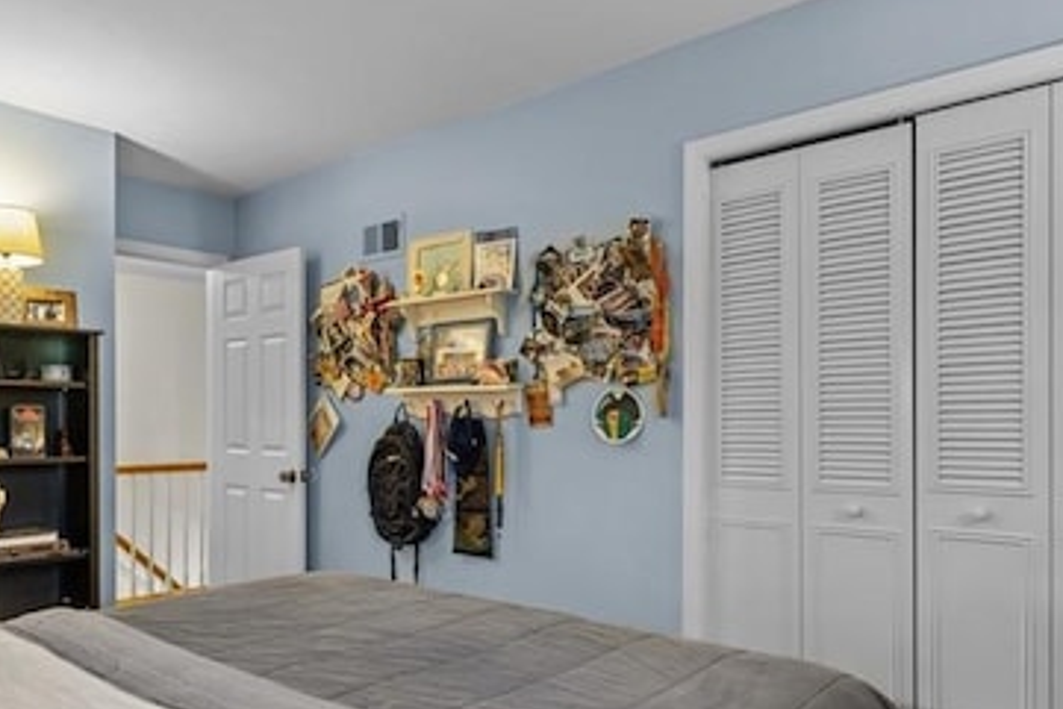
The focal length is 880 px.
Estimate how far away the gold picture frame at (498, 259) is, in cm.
369.5
